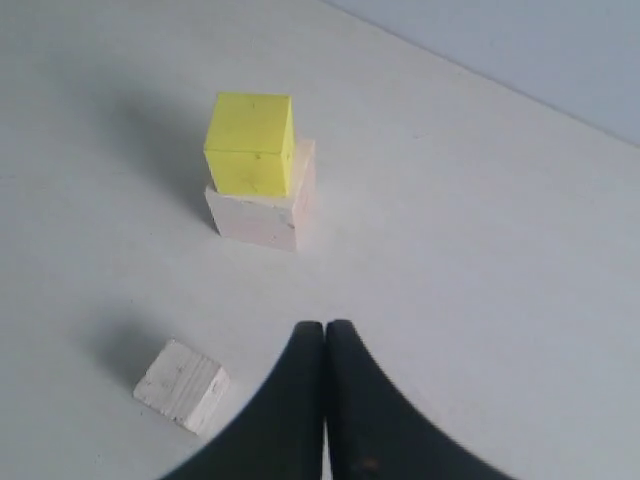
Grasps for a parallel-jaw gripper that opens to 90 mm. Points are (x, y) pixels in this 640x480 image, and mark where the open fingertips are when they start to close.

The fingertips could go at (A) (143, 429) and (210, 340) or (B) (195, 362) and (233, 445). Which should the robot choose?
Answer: A

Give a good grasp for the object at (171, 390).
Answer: [[163, 433], [208, 345]]

